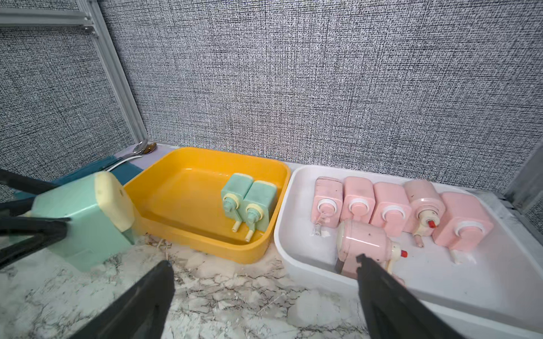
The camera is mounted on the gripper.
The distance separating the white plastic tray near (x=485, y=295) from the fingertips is 414 mm.
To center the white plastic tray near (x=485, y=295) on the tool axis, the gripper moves 337 mm right and 210 mm down.
